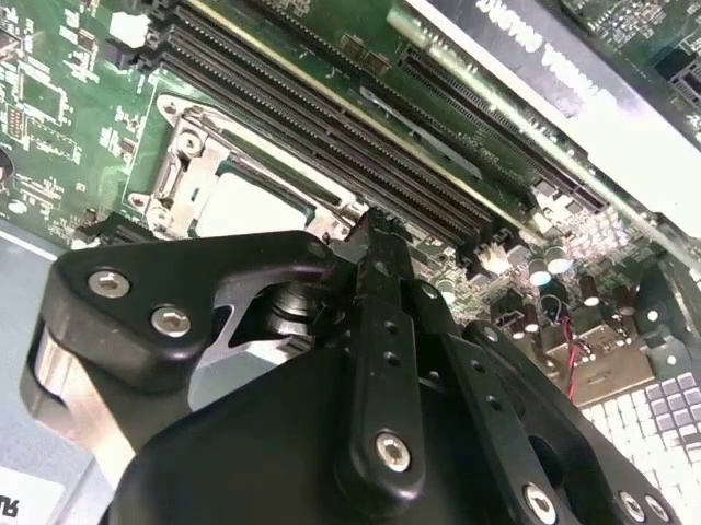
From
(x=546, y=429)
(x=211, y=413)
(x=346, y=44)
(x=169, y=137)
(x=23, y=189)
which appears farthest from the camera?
(x=23, y=189)

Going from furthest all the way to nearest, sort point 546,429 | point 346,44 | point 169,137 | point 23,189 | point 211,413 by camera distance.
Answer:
point 23,189 > point 169,137 > point 346,44 > point 546,429 > point 211,413

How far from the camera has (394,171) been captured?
161 mm

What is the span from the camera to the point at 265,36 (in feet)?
0.358

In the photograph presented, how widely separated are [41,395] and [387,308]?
6.7 cm

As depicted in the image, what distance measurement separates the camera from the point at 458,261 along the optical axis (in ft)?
0.573

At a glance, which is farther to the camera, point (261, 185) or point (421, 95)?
point (261, 185)

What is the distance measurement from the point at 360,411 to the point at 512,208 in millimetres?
96

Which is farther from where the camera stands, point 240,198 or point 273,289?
point 240,198

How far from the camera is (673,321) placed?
6.60 inches

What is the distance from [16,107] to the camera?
0.565 ft

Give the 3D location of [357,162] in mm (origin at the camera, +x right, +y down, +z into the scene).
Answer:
(3, -36, 162)

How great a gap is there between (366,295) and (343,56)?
8.3 centimetres

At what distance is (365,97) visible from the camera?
0.123 m

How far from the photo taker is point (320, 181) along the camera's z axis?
0.172 meters

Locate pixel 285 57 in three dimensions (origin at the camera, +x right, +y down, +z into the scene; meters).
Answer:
(-0.016, -0.051, 0.109)

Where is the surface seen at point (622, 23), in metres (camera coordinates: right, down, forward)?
(0.076, -0.065, 0.118)

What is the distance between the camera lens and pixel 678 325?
16.6cm

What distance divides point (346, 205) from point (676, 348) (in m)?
0.141

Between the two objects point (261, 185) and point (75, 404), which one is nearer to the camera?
point (75, 404)

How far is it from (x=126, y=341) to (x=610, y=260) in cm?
18.1

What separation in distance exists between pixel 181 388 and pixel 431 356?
2.16 inches

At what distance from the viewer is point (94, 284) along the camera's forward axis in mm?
68
